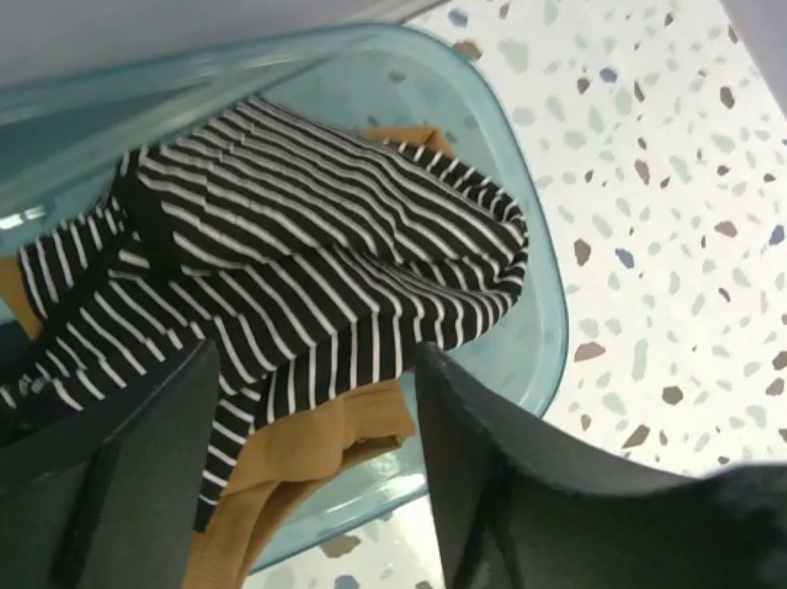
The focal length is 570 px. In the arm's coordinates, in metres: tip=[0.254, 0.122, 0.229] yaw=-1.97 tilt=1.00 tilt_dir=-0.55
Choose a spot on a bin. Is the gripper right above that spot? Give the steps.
Bin: at (528, 327)
Spot straight below the gripper: (273, 347)
Offset right in the image ≈ 0.155 m
Offset up in the image ≈ 0.011 m
Image right, in the arm's axes = (cos(yaw), sin(yaw)) = (cos(-1.97), sin(-1.97)) = (-0.389, -0.921)
Image up, in the arm's axes = (-sin(yaw), cos(yaw)) = (0.921, -0.389)
Move = offset right × image right + offset up × image up = 0.155 × (-0.389, -0.921) + 0.011 × (0.921, -0.389) = (-0.050, -0.147) m
Goal = tip + move = (0.254, 0.122) + (-0.050, -0.147) = (0.204, -0.025) m
Length of the move = √((-0.050)² + (-0.147)²) = 0.155 m
Lined up (within 0.02 m)? 0.155 ≥ 0.02, so no
